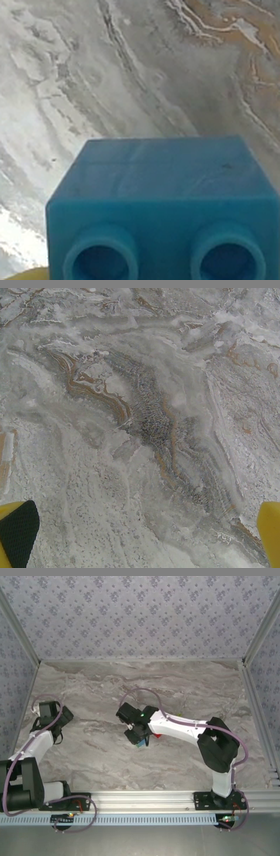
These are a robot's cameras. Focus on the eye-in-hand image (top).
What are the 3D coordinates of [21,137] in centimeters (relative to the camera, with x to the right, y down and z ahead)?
(-3.2, -0.1, 15.1)

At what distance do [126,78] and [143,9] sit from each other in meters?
0.019

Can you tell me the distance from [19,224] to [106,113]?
0.130 ft

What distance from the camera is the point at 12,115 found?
149 mm

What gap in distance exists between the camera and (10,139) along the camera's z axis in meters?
0.151

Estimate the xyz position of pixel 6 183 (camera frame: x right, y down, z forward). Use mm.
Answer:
(-36, 11, 154)

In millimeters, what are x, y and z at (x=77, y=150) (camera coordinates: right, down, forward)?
(-17, 3, 151)

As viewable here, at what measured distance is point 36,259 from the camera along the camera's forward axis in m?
0.159

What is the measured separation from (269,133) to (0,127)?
0.238 ft

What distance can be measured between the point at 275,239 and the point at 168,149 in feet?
0.105

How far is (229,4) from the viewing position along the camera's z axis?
14.2cm

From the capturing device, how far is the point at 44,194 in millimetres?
155

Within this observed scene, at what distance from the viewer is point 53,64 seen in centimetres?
14.6

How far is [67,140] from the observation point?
15.1cm

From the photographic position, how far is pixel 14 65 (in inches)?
5.74

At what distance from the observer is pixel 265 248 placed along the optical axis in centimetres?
7.6

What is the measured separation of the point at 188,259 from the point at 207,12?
0.083m
